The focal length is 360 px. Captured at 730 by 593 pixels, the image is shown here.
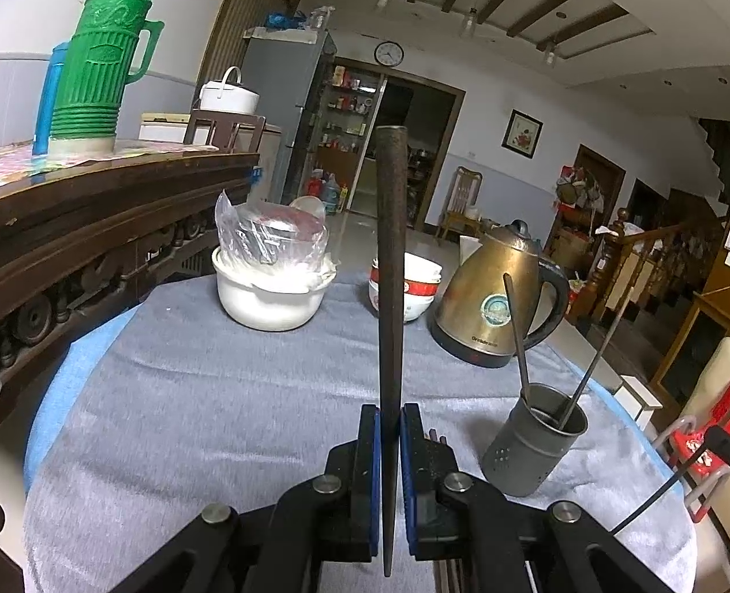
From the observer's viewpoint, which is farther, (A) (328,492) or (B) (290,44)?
(B) (290,44)

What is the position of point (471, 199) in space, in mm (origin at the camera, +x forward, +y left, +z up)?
(4462, -1397, 1306)

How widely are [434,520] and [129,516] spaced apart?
261mm

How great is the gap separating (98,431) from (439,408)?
1.279 feet

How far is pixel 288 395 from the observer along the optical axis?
37.9 centimetres

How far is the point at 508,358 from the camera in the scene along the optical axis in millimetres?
557

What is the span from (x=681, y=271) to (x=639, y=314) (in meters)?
0.786

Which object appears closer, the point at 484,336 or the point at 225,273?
the point at 225,273

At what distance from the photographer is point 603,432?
0.442m

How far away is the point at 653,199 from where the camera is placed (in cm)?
424.4

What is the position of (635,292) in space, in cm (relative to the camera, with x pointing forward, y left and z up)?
(270.4, -260.1, 9.5)

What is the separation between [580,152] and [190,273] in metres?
5.330

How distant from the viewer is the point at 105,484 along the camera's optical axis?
0.202 metres

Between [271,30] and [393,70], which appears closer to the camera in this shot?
[271,30]

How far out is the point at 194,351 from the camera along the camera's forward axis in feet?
1.307

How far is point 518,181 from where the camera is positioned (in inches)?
173.38

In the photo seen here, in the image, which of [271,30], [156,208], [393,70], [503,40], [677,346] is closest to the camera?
[156,208]

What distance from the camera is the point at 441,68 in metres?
3.880

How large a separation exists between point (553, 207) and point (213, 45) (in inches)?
182.34

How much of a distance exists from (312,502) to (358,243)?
11.076ft

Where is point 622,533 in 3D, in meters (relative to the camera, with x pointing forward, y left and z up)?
(0.258, -0.298, -0.270)

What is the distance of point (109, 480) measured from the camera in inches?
8.15

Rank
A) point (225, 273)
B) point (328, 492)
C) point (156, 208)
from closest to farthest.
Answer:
point (328, 492) < point (225, 273) < point (156, 208)
